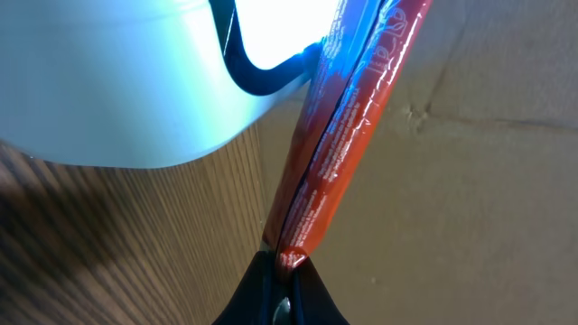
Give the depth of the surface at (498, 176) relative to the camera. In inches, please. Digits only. 8.2
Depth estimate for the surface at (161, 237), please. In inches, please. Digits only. 5.6
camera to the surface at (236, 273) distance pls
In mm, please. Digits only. 228
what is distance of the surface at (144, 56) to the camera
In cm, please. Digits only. 5.3
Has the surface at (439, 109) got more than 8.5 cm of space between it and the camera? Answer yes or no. yes
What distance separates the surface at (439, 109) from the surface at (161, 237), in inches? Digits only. 7.4
